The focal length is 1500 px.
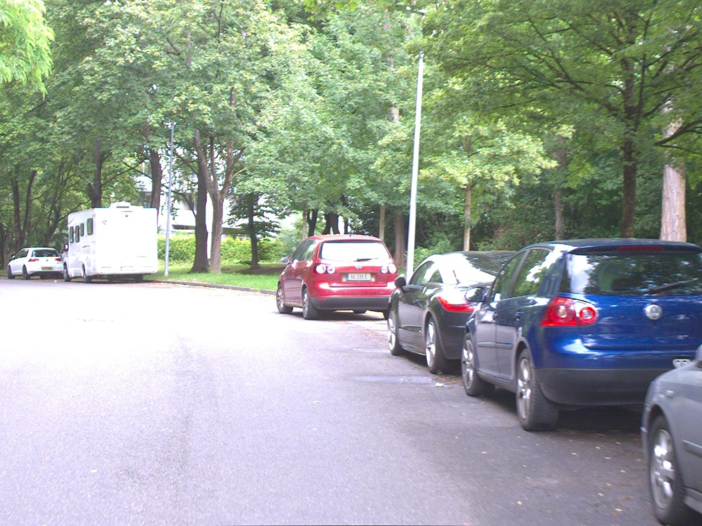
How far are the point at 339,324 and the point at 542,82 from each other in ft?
20.2

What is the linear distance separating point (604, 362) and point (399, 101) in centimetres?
2810

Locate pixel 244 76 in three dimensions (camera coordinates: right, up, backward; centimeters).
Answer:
(-358, 622, -5029)

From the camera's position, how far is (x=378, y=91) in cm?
3833

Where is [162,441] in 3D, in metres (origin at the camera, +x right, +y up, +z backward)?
(-1.41, -1.33, -11.28)

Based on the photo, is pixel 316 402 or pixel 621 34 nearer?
pixel 316 402

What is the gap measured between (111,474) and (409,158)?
77.8 ft

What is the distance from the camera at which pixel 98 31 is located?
55.0 m

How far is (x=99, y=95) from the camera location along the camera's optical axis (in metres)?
56.8

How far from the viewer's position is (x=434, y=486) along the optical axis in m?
9.36

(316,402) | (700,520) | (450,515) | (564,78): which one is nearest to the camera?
(700,520)

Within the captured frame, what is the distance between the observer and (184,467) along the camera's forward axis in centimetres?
1002

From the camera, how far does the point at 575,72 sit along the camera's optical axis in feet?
72.6

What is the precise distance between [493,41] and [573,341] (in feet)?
45.9

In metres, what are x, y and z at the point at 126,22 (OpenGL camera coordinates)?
(-7.55, 8.06, -50.50)

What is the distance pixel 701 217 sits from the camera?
37464mm

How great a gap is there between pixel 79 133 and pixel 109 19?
451 cm

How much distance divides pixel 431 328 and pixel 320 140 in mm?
22930

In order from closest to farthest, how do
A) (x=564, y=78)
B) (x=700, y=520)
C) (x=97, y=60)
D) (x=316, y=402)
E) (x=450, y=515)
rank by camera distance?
(x=700, y=520)
(x=450, y=515)
(x=316, y=402)
(x=564, y=78)
(x=97, y=60)

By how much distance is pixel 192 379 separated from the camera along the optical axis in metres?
16.1

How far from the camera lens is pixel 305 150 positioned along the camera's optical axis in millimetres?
46933

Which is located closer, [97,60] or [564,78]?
[564,78]

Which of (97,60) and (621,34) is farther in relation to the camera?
(97,60)
